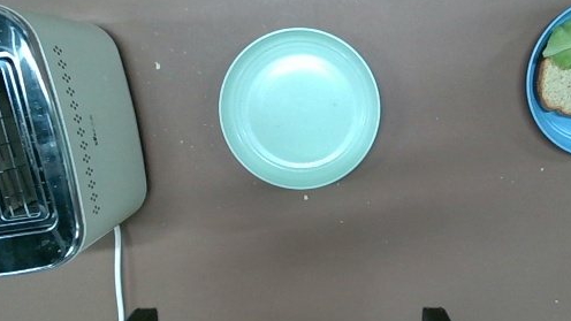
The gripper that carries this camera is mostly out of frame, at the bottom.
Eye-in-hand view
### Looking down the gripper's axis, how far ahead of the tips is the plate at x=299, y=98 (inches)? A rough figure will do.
Something like 16 inches.

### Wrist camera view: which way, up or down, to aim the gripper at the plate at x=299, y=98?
The answer is up.

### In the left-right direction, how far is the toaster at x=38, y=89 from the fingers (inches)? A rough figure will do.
I'd say 9 inches to the left.

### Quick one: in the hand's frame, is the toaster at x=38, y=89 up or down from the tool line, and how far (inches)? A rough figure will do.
Move 4 inches up.

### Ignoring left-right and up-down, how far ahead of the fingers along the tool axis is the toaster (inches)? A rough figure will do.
9 inches ahead.

